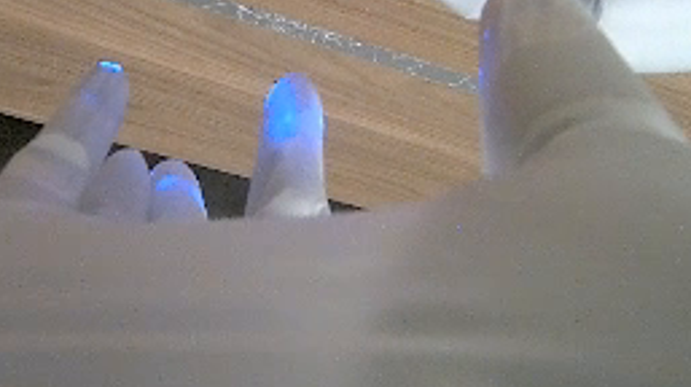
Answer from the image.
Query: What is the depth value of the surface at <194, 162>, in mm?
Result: 617 mm or so.
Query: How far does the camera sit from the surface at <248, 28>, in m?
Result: The depth is 0.418 m.
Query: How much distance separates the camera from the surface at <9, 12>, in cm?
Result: I'd say 40.1 cm.
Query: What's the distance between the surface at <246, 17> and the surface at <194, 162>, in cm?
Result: Just about 24.3 cm.
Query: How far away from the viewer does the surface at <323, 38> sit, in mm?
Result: Looks like 430 mm.
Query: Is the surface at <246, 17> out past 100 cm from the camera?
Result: No.
